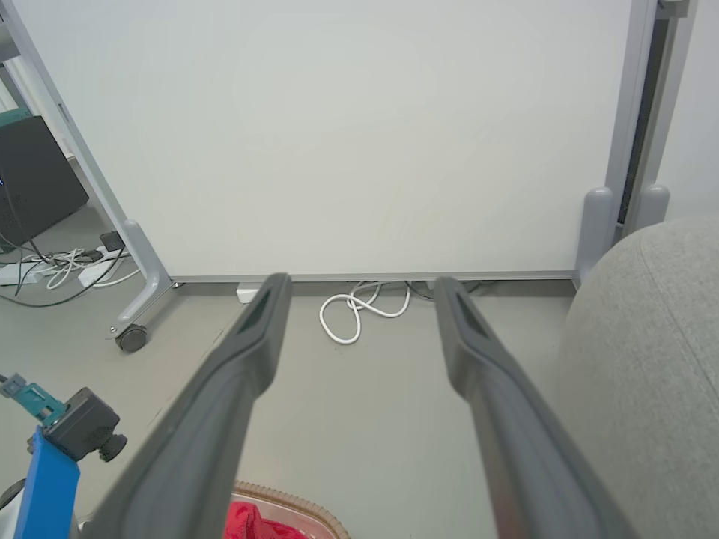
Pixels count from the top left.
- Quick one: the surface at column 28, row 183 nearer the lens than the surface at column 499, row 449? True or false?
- False
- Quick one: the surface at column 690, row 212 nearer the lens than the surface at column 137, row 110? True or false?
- True
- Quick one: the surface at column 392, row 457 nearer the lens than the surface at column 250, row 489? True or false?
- False
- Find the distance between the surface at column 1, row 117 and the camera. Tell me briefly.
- Looks like 158.2 centimetres.
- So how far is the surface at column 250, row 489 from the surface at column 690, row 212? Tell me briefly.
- approx 74.1 centimetres
